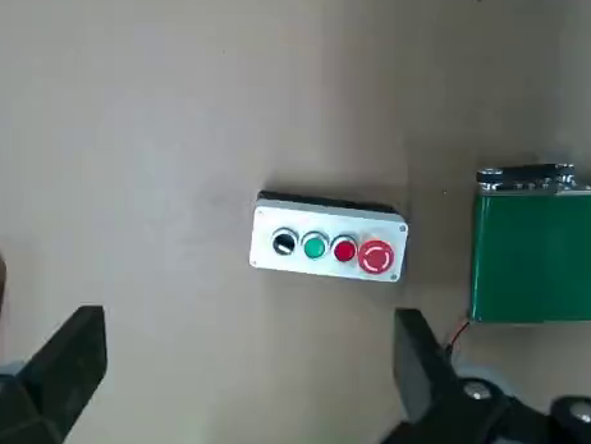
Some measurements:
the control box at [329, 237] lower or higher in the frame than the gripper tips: Higher
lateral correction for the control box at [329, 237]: Right
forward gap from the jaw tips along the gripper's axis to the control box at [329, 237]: 15.0 inches
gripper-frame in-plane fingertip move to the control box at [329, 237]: Right by 2.2 inches / down by 3.5 inches
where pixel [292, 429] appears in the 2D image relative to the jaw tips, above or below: Below
